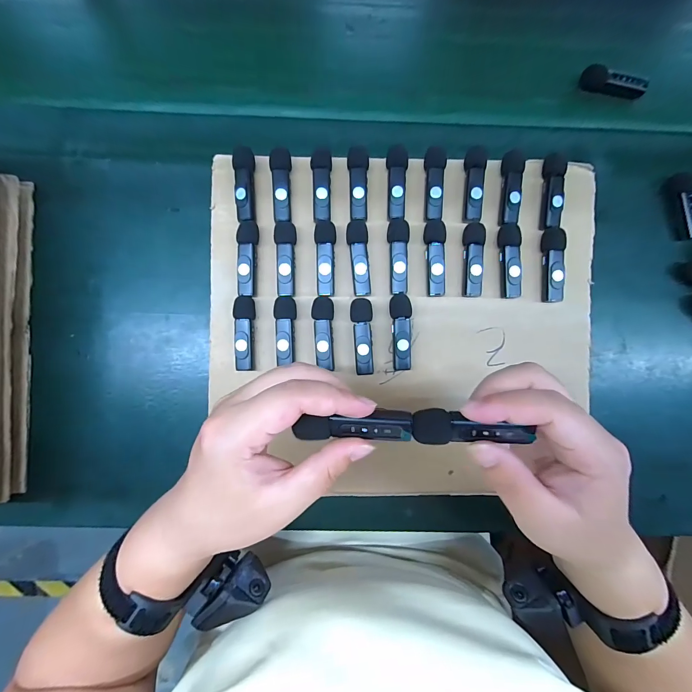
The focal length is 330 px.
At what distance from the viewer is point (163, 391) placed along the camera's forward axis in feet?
1.06

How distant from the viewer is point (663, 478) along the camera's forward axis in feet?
1.07

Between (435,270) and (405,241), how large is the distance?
0.123 feet

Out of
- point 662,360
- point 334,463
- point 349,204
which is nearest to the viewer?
point 334,463

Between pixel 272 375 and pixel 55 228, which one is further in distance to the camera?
pixel 55 228

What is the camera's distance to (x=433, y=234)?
0.29m

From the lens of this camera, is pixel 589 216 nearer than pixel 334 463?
No

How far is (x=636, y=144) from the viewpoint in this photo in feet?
1.13

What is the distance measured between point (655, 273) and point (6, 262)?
0.62 m

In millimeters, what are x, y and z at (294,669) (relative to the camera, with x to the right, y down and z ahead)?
(-27, 173, 178)

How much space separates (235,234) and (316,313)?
9.8 cm

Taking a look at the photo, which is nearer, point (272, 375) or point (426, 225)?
point (272, 375)

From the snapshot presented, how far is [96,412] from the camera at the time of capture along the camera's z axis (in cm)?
32.2

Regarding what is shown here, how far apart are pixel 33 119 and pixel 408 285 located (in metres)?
0.38

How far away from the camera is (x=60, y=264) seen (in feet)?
1.05

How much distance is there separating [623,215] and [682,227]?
5.5 centimetres

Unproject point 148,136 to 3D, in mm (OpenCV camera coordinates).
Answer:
(-196, -208, 329)

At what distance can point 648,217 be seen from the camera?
33.2cm

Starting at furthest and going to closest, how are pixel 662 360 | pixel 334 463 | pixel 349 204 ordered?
pixel 662 360 > pixel 349 204 > pixel 334 463

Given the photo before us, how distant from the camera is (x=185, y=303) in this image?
12.80 inches

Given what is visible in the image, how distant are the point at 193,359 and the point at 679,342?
0.48 meters

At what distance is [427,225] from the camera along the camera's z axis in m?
0.30

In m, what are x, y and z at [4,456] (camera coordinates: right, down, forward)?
(-0.307, 0.099, 0.298)
